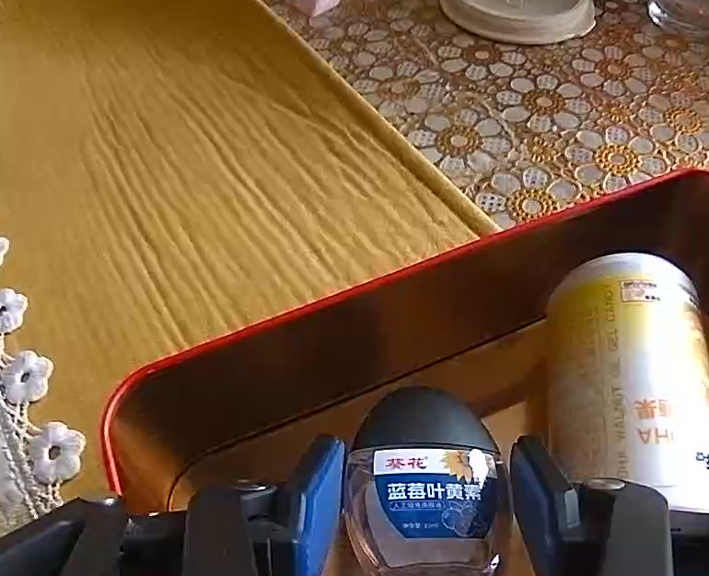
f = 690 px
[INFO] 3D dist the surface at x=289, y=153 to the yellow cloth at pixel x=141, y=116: 8cm.
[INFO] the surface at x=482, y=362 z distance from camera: 20cm.
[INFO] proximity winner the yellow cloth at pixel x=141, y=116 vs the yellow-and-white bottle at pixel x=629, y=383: The yellow-and-white bottle.
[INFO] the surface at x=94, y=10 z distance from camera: 36cm.
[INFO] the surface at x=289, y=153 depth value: 28cm.
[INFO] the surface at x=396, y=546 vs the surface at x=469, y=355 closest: The surface at x=396, y=546.
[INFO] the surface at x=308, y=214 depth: 26cm.
